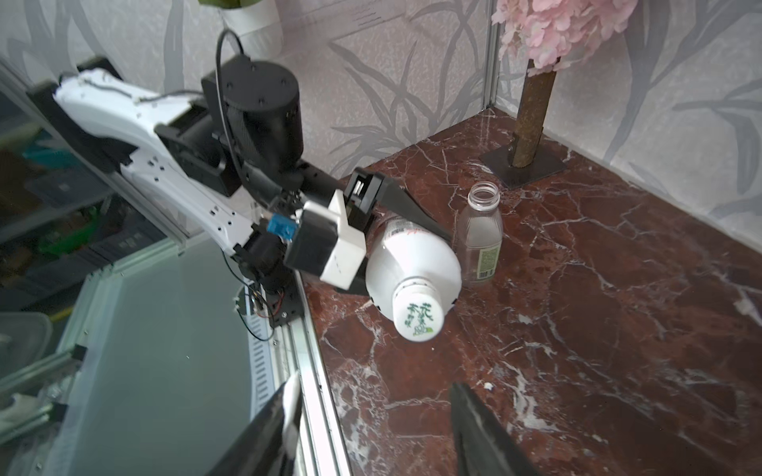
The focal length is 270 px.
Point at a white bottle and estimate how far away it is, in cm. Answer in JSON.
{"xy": [414, 268], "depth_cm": 18.5}
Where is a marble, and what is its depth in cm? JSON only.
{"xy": [609, 333], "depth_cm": 40.4}
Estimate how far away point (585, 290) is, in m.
0.45
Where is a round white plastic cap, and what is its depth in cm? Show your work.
Position in the image: (419, 316)
Endpoints: (392, 311), (442, 308)
Size in the image = √((442 - 392)² + (311 - 308)²) = 50 px
Actual size ≈ 2.8 cm
Distance from the camera = focal length · actual size / size in the image = 270 · 2.8 / 50 = 15.1 cm
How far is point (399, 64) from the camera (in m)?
0.72
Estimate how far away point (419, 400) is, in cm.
40.8
